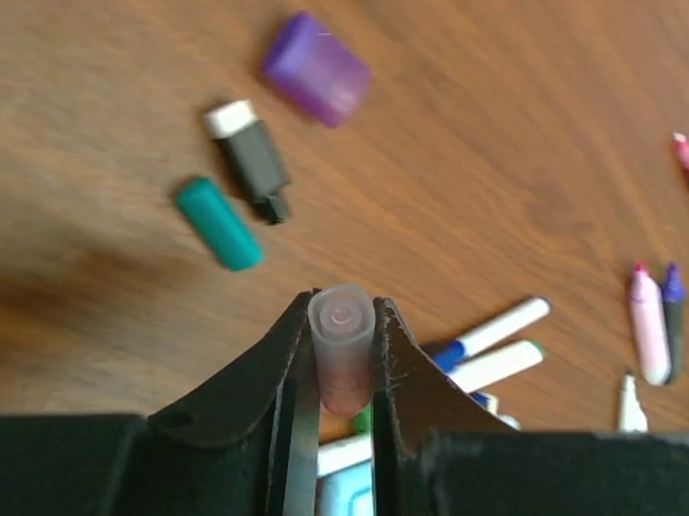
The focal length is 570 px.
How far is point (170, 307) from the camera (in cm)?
17.1
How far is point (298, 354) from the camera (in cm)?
10.2
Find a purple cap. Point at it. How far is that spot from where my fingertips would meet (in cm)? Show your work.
Where the fingertips would meet: pixel (347, 310), depth ≈ 14.8 cm
Purple cap: pixel (309, 67), depth ≈ 17.8 cm
Forward = object depth - fingertip depth = 17.8 - 14.8 = 3.0 cm
Right of the fingertips ≈ -1.4 cm
Down from the fingertips ≈ -7.2 cm
Straight-line distance = √(forward² + right² + down²) = √(3.0² + (-1.4)² + (-7.2)²) = 7.9 cm
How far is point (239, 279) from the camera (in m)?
0.19
